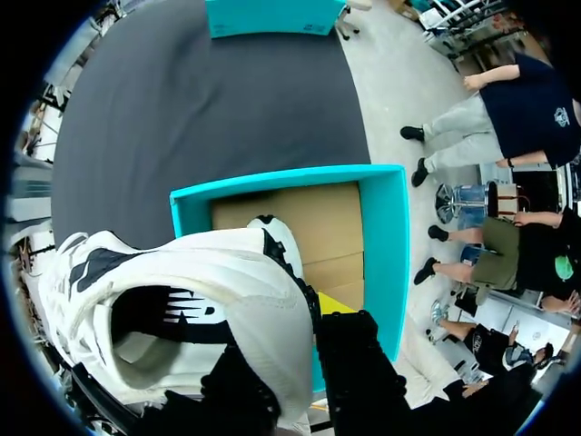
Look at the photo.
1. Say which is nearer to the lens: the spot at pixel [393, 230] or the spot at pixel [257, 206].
spot at pixel [393, 230]
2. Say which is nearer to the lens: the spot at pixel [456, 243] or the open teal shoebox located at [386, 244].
open teal shoebox located at [386, 244]
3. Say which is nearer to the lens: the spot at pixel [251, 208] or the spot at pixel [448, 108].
spot at pixel [251, 208]
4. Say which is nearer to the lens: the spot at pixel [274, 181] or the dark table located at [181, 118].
spot at pixel [274, 181]
